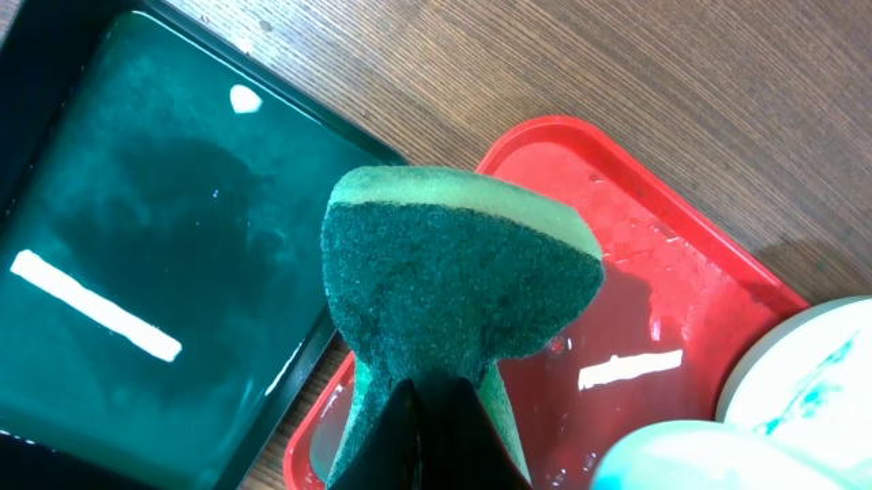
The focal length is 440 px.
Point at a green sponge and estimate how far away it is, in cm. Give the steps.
Pixel: (465, 259)
Opposite edges: (336, 324), (568, 321)
Apparent span = √((568 - 336)² + (324 - 321)²) = 232 px
Actual span ≈ 5.4 cm
Depth = focal length · actual span / apparent span = 440 · 5.4 / 232 = 10.2 cm
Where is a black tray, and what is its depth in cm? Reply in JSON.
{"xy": [56, 38], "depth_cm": 20.2}
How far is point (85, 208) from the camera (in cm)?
23.7
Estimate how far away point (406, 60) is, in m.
0.249
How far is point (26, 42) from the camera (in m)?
0.191
